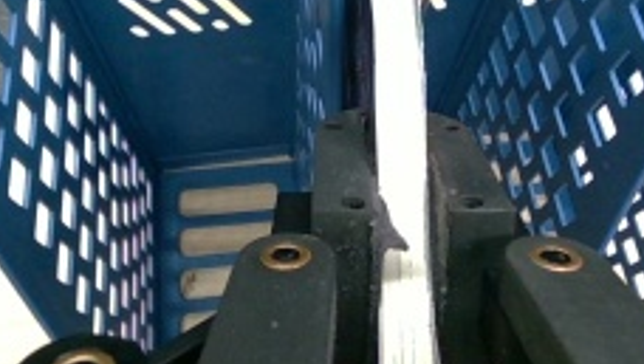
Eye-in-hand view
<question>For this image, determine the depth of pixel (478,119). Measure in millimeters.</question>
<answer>Approximately 283 mm</answer>
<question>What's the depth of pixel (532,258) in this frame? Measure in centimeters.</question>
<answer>Approximately 7.5 cm</answer>
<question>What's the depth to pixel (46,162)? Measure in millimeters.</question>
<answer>Approximately 188 mm</answer>
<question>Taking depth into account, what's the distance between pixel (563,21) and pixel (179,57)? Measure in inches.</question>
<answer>Approximately 6.3 in</answer>
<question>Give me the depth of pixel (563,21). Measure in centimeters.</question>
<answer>Approximately 19.7 cm</answer>
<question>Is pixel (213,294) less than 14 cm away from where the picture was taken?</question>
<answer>No</answer>
